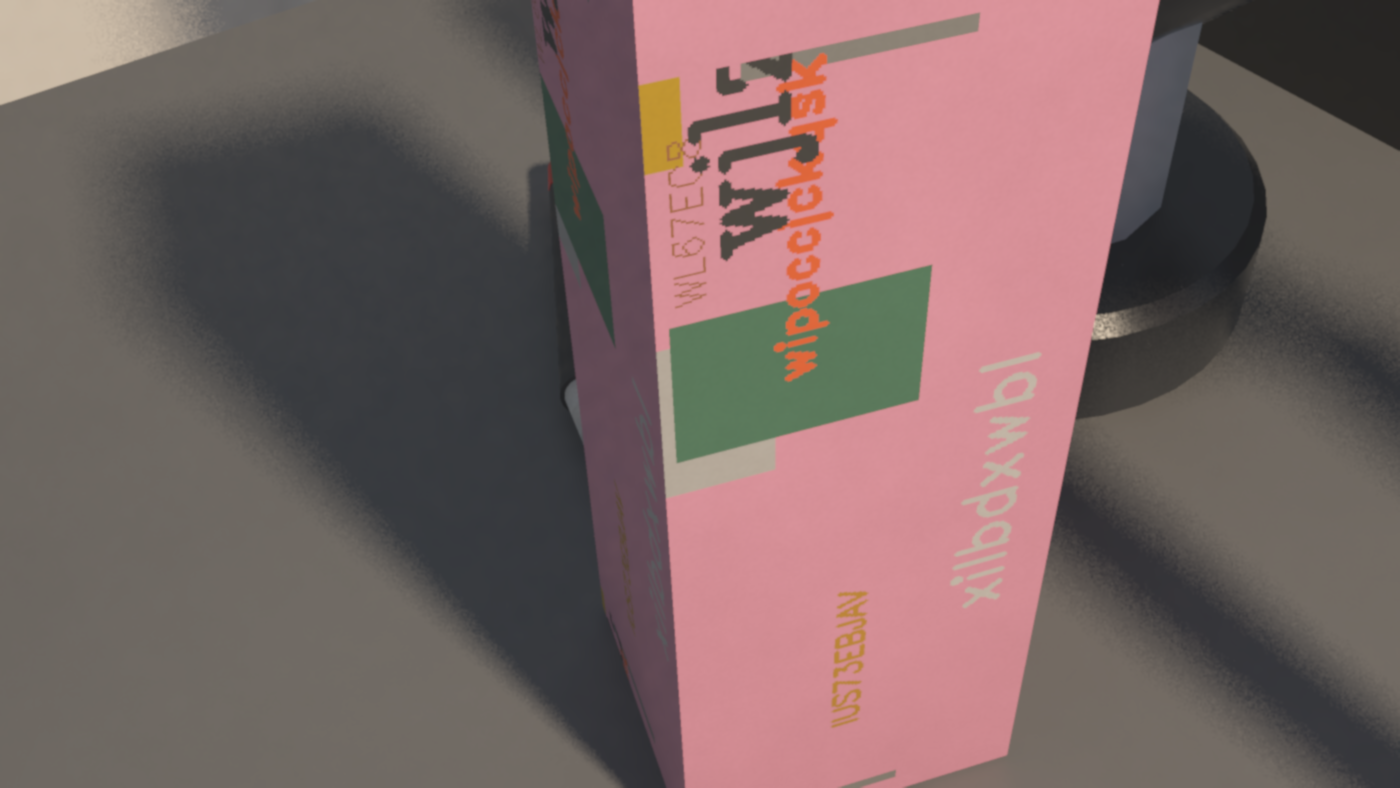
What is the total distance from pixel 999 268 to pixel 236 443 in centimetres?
23.6

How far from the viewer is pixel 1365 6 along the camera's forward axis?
45.9 centimetres

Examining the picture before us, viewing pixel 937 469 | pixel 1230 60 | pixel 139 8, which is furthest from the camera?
pixel 139 8

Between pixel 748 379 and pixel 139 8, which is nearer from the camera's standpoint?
pixel 748 379

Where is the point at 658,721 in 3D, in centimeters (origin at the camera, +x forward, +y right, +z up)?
(32.2, -0.8, -6.4)

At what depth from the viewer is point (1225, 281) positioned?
0.391m

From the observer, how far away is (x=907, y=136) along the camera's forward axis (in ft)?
0.693

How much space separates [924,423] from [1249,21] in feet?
0.971

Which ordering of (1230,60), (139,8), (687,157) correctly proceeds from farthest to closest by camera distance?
(139,8)
(1230,60)
(687,157)

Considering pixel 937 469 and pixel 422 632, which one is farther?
pixel 422 632

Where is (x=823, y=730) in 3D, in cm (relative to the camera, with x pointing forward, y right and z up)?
(30.9, 2.3, -6.3)

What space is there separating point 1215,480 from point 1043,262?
17.4 centimetres

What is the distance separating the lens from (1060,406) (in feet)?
0.859

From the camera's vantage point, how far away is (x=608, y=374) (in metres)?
0.273

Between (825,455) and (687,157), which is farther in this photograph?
(825,455)

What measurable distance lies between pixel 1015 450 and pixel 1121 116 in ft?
0.214

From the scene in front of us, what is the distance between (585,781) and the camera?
1.111ft

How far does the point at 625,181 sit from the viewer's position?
215 mm

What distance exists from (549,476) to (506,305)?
6.3cm

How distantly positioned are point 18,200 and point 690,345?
0.321 meters

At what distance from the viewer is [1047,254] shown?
0.236 meters

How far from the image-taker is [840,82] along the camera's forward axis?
20.2 centimetres

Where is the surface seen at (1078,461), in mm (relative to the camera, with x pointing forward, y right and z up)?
(395, 91, -16)
